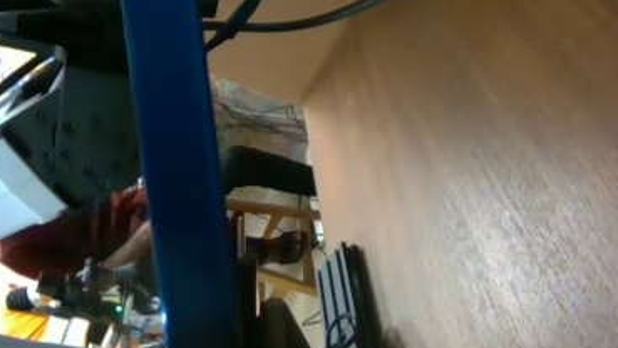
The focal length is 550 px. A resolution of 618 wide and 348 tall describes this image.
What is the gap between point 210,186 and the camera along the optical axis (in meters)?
0.061

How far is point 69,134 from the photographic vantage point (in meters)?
0.229

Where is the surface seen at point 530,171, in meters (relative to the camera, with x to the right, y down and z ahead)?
(0.160, -0.003, 0.418)

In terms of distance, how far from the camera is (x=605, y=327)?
338 millimetres

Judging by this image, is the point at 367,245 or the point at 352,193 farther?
the point at 352,193

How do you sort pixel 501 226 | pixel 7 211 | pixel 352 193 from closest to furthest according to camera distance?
pixel 7 211, pixel 501 226, pixel 352 193

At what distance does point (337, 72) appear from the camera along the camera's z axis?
79.1 centimetres

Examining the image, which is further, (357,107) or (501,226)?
(357,107)

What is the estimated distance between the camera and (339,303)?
56.5 cm

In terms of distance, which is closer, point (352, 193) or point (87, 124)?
point (87, 124)

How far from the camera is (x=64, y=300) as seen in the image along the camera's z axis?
152.4 centimetres

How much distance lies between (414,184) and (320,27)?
360 millimetres

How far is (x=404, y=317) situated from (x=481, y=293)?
9.5cm

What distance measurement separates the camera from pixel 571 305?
361 mm

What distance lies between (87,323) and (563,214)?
150.2 cm

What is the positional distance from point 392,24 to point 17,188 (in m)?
0.536

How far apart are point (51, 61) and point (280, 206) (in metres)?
1.839

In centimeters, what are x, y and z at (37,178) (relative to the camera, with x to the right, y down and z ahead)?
(-12.2, 0.2, 23.3)

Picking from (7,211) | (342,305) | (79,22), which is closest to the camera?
(79,22)

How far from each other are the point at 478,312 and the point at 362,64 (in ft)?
1.281

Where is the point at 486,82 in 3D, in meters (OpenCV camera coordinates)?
(0.153, -0.080, 0.487)

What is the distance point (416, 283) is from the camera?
0.504 m

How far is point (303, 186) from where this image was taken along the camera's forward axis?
186.8 centimetres
